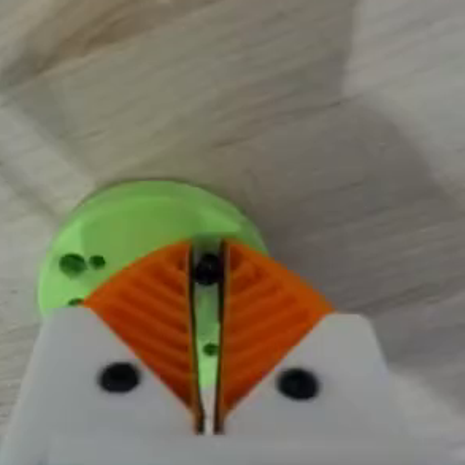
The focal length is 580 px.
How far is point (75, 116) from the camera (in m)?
0.204
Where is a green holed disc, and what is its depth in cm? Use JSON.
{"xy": [145, 215], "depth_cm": 20.2}
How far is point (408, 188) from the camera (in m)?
0.215
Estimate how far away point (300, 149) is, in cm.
20.9
